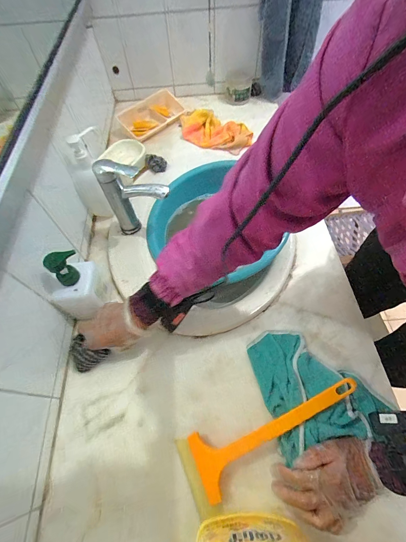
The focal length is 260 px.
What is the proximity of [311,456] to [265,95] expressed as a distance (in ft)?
3.421

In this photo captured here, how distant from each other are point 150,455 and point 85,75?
1064 mm

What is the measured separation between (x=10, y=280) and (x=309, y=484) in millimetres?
525

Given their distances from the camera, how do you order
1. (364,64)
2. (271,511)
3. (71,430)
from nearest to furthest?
(364,64) < (271,511) < (71,430)

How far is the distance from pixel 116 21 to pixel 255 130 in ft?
1.839

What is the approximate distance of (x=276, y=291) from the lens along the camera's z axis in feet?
1.866

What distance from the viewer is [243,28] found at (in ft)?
2.885

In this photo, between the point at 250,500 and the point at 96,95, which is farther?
the point at 96,95

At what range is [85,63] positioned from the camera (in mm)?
801

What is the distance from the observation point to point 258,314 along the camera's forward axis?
21.58 inches

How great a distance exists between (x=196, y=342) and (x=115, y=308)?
0.557ft

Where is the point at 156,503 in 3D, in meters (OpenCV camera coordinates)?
(-0.073, 0.364, 0.408)

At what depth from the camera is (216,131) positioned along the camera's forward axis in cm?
84.2

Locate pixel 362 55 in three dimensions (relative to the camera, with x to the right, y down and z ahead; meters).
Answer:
(0.089, -0.120, 0.145)

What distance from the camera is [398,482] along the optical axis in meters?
0.343

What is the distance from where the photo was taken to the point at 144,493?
1.361 ft

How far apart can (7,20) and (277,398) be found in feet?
4.237

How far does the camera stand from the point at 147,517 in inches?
15.81

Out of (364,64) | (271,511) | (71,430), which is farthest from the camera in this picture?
(71,430)

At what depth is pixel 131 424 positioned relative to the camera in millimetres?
454

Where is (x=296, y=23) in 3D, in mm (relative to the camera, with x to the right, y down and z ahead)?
(271, -718, 758)

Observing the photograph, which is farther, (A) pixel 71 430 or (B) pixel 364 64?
(A) pixel 71 430

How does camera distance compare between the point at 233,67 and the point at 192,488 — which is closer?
the point at 192,488
